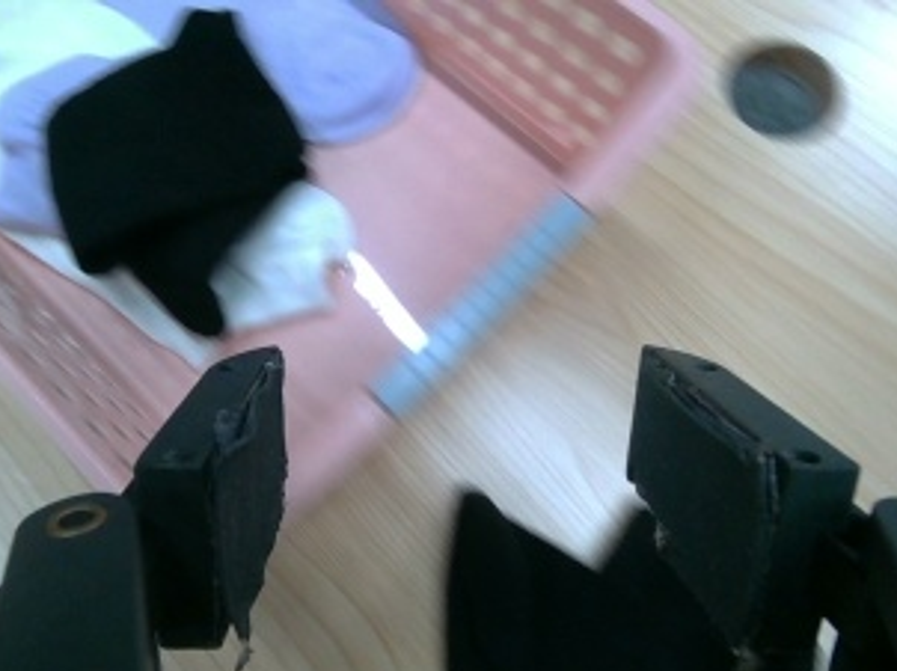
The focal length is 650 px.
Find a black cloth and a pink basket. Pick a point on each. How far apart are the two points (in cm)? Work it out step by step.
Black cloth: at (173, 141), depth ≈ 24.5 cm
Pink basket: at (553, 84), depth ≈ 24.2 cm
Gap in the image plane ≈ 14.5 cm
Depth gap = 24.5 − 24.2 = 0.3 cm
Straight-line distance = √(gap in the image plane² + depth gap²) = √(14.5² + 0.3²) = 14.5 cm
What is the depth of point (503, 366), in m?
0.255
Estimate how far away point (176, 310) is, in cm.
23.6
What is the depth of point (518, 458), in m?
0.247
